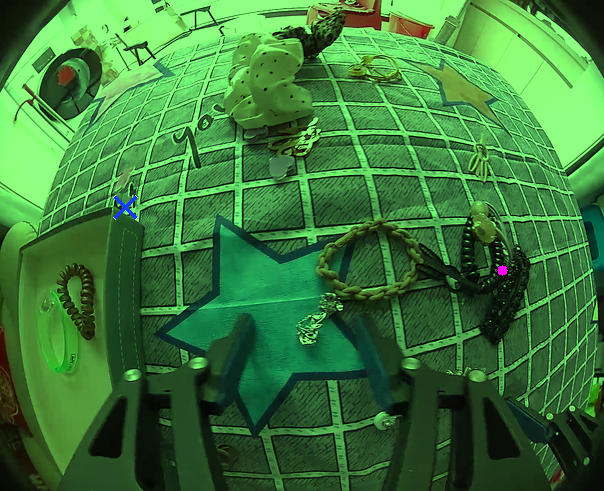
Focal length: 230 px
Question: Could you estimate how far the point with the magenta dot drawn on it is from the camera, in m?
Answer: About 0.122 meters.

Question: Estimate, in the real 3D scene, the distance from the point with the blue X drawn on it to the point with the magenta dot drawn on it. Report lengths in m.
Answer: About 0.294 meters.

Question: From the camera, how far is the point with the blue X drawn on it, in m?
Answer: About 0.147 meters.

